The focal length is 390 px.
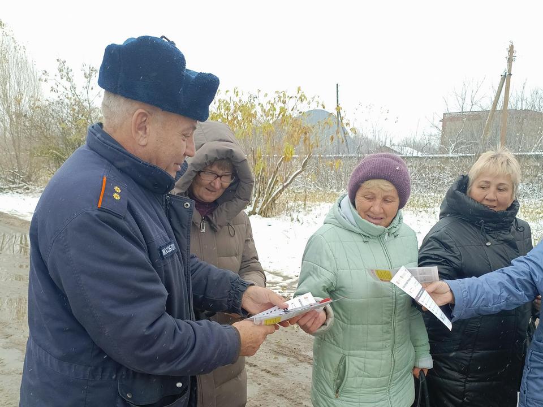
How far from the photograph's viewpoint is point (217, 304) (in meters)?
2.08

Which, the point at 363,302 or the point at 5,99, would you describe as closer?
the point at 363,302

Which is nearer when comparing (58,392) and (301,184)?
(58,392)

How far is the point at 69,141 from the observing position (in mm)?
17984

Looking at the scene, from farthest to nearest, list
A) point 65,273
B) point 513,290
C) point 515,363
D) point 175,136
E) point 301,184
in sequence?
1. point 301,184
2. point 515,363
3. point 513,290
4. point 175,136
5. point 65,273

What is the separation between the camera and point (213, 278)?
207cm

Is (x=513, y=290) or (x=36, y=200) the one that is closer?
(x=513, y=290)

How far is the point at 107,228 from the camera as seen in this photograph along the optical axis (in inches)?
48.9

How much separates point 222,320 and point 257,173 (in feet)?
25.6

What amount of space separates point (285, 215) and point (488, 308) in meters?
8.61

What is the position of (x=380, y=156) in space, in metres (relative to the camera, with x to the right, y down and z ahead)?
(0.65, -0.28, 2.36)

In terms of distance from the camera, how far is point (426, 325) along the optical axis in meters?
2.57

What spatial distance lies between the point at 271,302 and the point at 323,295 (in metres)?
0.29

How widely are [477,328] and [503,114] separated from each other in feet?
45.7

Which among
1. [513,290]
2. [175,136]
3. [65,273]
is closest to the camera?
[65,273]

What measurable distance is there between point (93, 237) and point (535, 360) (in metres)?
2.13

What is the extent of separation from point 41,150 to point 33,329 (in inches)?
783

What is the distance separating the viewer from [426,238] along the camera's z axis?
266 centimetres

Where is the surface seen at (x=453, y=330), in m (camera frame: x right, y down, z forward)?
(1.13, 0.79, 2.44)

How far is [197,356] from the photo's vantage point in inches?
54.9

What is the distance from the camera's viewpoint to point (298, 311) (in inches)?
70.4

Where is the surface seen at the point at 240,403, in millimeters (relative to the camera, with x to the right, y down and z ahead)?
(-201, 1287, 2531)

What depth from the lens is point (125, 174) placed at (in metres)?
1.45
